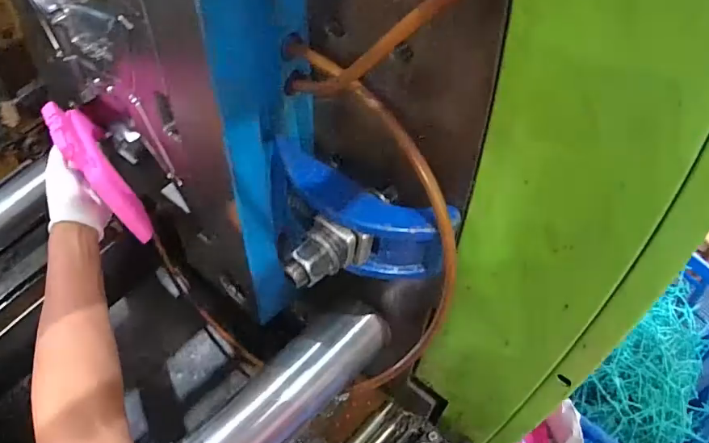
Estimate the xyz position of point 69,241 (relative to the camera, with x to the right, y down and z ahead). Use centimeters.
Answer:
(-27.7, 1.5, 43.4)

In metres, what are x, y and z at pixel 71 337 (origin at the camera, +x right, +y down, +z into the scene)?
(-0.230, 0.093, 0.355)

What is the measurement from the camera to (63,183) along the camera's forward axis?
459 mm

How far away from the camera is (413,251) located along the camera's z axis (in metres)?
0.407

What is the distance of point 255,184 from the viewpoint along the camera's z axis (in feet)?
1.428

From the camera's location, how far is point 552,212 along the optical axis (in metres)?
0.333

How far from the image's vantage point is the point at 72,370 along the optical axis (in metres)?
0.334

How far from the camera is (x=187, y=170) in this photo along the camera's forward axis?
0.455 metres

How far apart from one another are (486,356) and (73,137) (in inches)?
19.29

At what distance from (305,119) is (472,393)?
1.214ft

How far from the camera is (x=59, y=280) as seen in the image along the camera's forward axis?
0.400 meters

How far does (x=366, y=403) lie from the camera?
28.01 inches

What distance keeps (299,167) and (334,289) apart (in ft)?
0.792

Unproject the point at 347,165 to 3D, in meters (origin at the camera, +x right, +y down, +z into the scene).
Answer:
(-0.006, -0.051, 0.458)

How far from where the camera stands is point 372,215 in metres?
0.383
